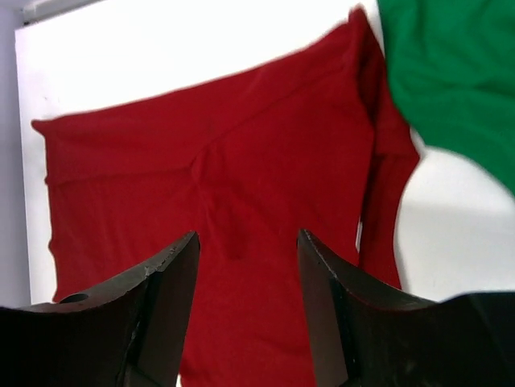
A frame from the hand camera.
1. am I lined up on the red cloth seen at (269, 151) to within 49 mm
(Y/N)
N
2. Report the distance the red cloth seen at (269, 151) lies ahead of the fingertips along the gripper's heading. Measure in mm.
It's 139 mm.
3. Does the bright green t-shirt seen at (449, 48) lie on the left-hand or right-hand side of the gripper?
right
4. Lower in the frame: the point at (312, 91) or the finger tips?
In the frame, the finger tips appear lower than the point at (312, 91).
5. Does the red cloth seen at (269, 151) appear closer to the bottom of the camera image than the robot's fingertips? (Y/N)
N.
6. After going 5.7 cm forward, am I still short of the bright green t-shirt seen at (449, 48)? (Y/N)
Y
